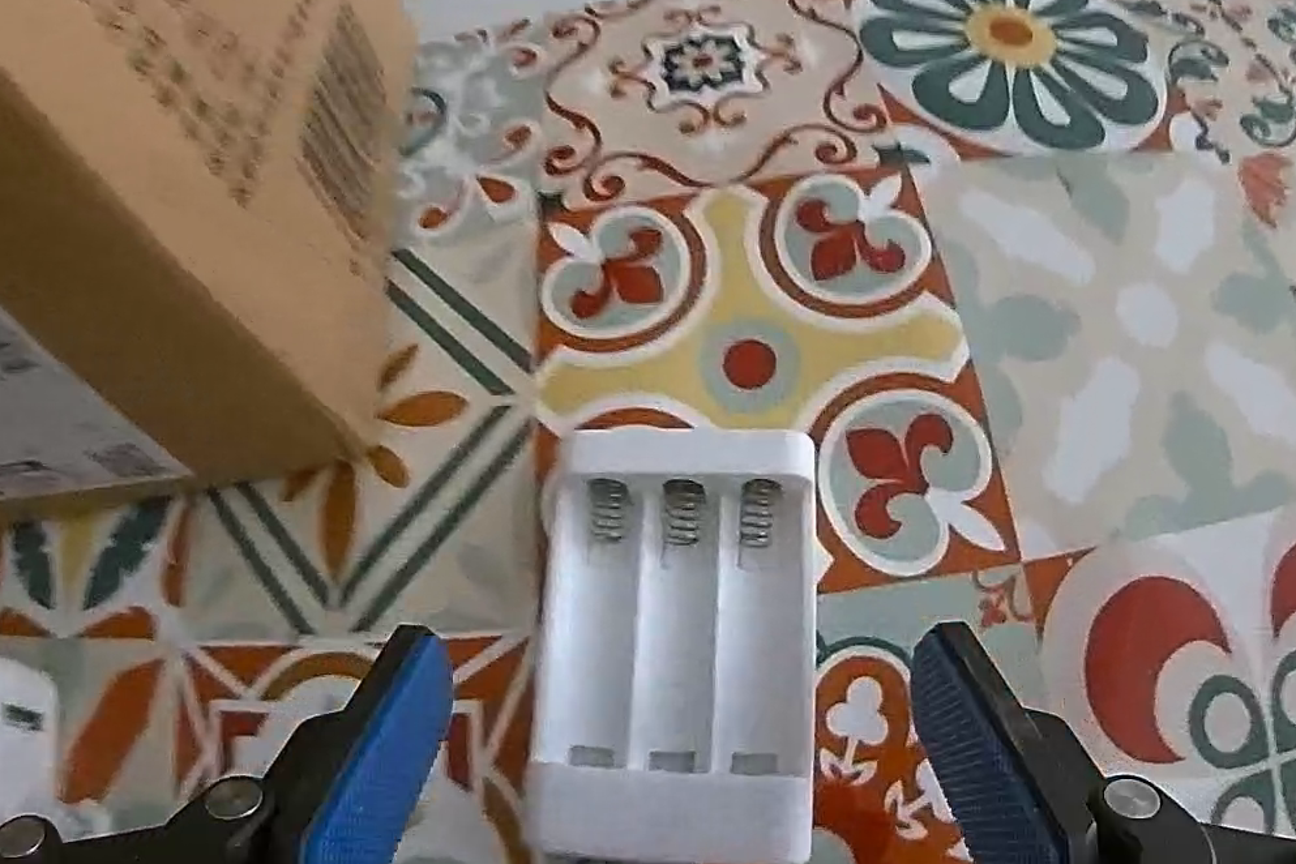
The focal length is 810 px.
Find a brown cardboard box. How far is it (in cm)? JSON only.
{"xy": [17, 157], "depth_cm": 7.4}
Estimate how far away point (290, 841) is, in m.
0.07
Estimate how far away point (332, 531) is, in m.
0.16
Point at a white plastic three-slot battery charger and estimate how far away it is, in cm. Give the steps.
Pixel: (676, 653)
Opposite edges: (538, 644), (816, 652)
Size in the image = sqrt((816 - 538)**2 + (652 - 644)**2) = 278 px
Physical size ~ 4.8 cm
Distance from the camera = focal length * physical size / size in the image = 810 * 4.8 / 278 = 14.0 cm
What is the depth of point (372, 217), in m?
0.18
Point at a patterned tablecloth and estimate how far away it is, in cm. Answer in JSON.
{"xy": [1257, 339], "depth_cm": 15.0}
